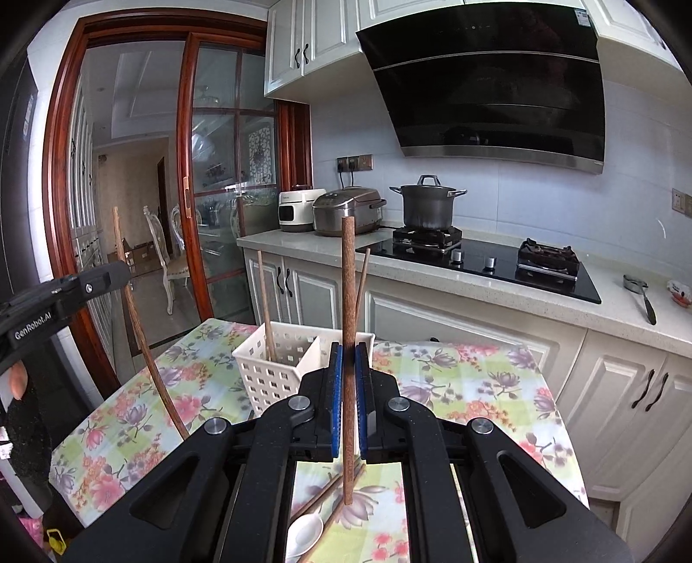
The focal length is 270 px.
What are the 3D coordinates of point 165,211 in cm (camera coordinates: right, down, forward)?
(-376.1, -154.0, 442.4)

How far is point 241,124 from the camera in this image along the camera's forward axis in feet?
4.376

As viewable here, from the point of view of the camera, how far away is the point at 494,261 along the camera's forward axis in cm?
66.2

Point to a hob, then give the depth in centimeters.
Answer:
[488,260], 66.9 centimeters

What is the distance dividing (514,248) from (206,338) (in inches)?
43.88

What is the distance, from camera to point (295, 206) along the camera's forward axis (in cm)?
132.0

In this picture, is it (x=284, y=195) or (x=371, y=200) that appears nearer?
(x=371, y=200)

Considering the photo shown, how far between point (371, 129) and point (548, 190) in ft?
3.150

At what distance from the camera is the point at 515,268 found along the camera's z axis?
68.9 centimetres

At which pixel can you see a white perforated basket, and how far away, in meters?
(277,376), 0.274 meters

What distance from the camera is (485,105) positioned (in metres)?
0.727

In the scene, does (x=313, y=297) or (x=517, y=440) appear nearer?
(x=517, y=440)

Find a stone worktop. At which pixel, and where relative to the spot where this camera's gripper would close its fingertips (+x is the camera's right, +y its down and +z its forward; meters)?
(497, 286), offset (0.370, -0.037, 0.460)

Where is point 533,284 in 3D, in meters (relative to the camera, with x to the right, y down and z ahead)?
(0.488, -0.004, 0.577)

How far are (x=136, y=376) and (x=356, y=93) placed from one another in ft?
5.348

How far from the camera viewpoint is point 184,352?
20.51 inches

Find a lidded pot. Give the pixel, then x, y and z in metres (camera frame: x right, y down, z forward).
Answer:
(428, 203), at (0.281, -0.287, 0.870)

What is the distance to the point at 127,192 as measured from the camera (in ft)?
12.626

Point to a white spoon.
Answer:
[305,532]

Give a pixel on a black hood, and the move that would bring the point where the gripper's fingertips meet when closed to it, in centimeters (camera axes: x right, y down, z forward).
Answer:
(497,86), offset (53.2, -74.5, 50.7)

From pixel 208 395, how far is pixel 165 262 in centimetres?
245.4

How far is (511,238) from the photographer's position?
3.285 feet

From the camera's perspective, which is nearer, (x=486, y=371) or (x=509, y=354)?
(x=486, y=371)
